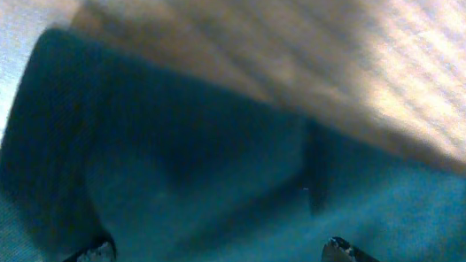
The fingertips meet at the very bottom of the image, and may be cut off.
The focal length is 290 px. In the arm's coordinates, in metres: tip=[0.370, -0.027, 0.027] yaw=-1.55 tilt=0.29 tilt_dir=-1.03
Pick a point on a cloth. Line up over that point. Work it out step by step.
Cloth: pixel (147, 158)
Where the gripper would land: (201, 213)
Offset right in the image: about -0.019 m
Offset up in the image: about 0.024 m
Image right, in the arm's axes = (cos(yaw), sin(yaw)) = (cos(-1.55), sin(-1.55)) = (0.021, -1.000)
Image up, in the arm's axes = (-sin(yaw), cos(yaw)) = (1.000, 0.021)
Move = offset right * image right + offset up * image up = -0.019 * (0.021, -1.000) + 0.024 * (1.000, 0.021) = (0.024, 0.020) m
Target = tip + move = (0.370, -0.027) + (0.024, 0.020) = (0.394, -0.007) m
Distance to move = sqrt(0.024^2 + 0.020^2) = 0.031 m
Lined up to begin with (within 0.02 m)? 0.031 >= 0.02, so no
